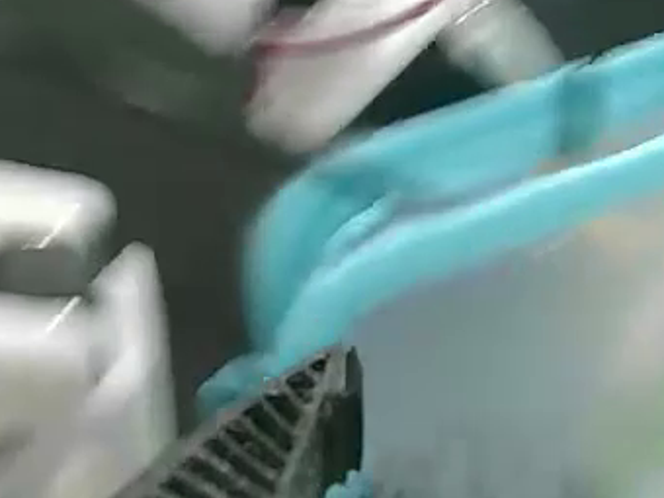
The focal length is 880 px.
Which is closer to where the photo was taken from, the spot at pixel (53,108) or the spot at pixel (319,459)?
the spot at pixel (319,459)
Which is closer to where the photo was taken from, the spot at pixel (108,157) or the spot at pixel (323,418)?
the spot at pixel (323,418)
Say the depth of the spot at pixel (151,233).
42.1 centimetres
Give me the direct distance from the spot at pixel (100,149) to the spot at pixel (323,418).
36.8 centimetres
Where along the depth axis is the spot at pixel (100,149), counting from the camera?
46.0 centimetres
